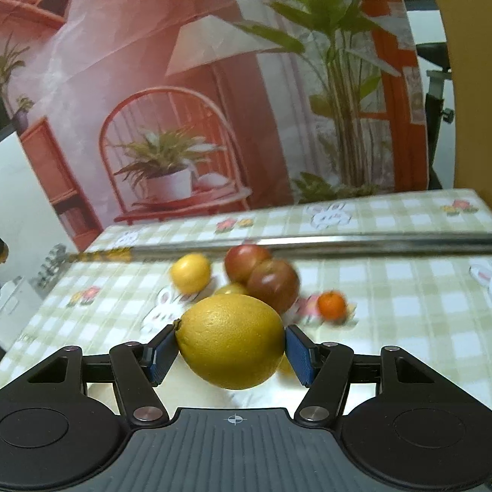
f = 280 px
**Suppose a robot must pull the small tangerine at [331, 305], not push it, so it ends up further off-centre in the image. Which side of the small tangerine at [331, 305] should the gripper hold, left or right?
[1] right [2] left**
1

**If we keep only the pixel columns to the right of the small tangerine at [331, 305]'s center, is the yellow citrus at [191, 273]'s center kept?
[1] yes [2] no**
2

**If the lens is focused on the small tangerine at [331, 305], should I tell the photographer to turn the focus nearer or farther to sharpen the large yellow orange at [232, 337]?
[1] nearer [2] farther**
1

**If an editor dragged the two together until they overlapped, respecting occlusion by depth, which of the small tangerine at [331, 305] or the large yellow orange at [232, 337] would stay fully visible?
[1] the large yellow orange [2] the small tangerine**
1

